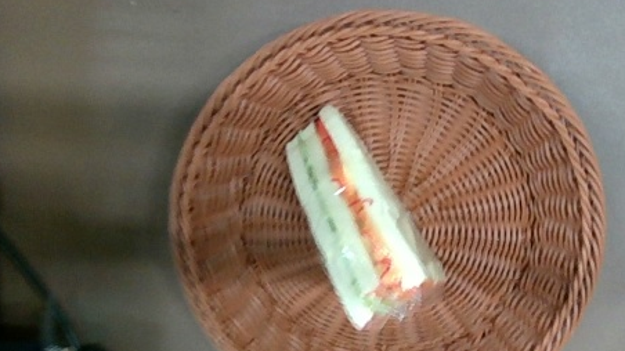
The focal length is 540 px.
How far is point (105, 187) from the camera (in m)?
0.416
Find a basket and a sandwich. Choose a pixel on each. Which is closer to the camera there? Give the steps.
Basket: at (538, 119), depth ≈ 34.7 cm
Sandwich: at (358, 217), depth ≈ 31.6 cm
Compare the depths: 31.6 < 34.7
Answer: sandwich
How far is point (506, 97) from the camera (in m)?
0.351
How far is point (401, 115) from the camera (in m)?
0.380
